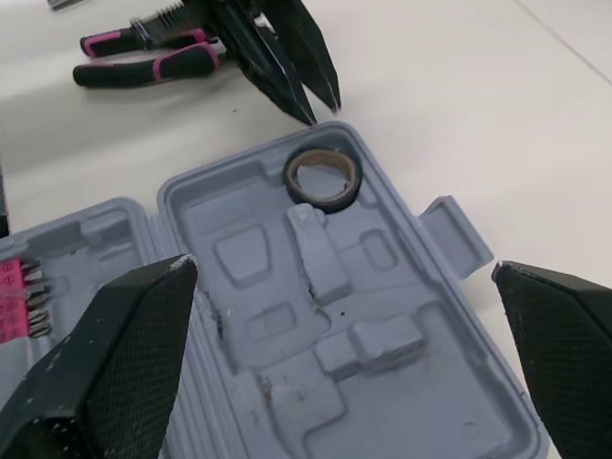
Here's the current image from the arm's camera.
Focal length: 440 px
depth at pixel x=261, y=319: 0.219 meters
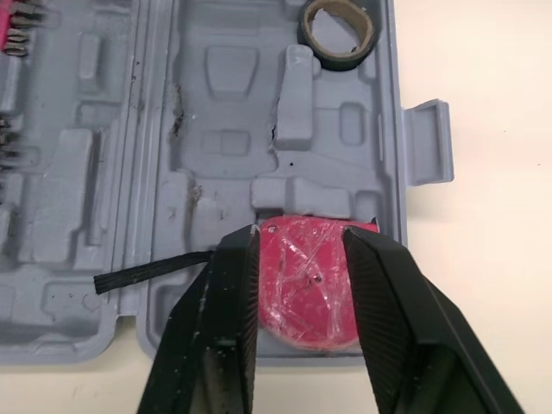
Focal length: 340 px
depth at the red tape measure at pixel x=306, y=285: 0.148 meters
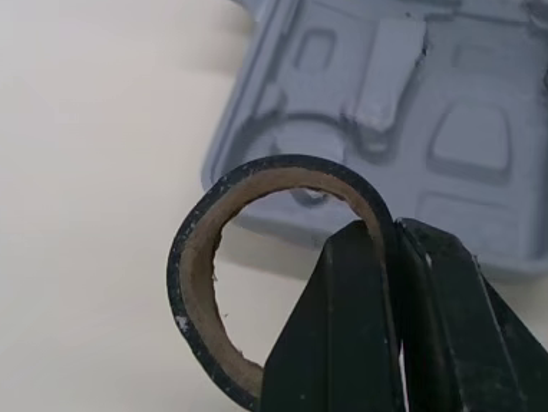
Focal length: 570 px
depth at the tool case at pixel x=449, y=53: 0.216 meters
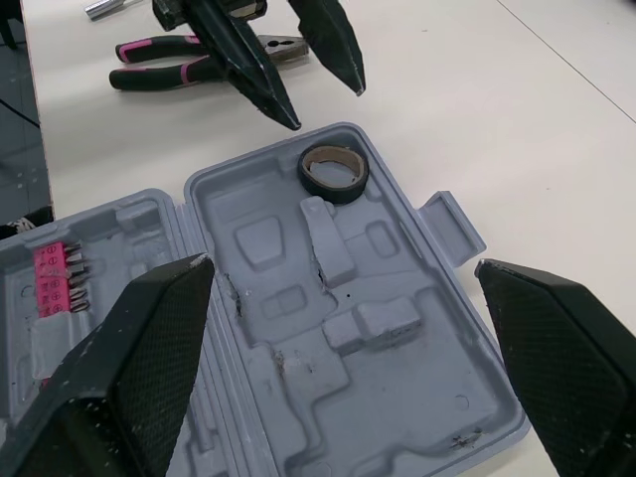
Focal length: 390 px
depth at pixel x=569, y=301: 0.070 meters
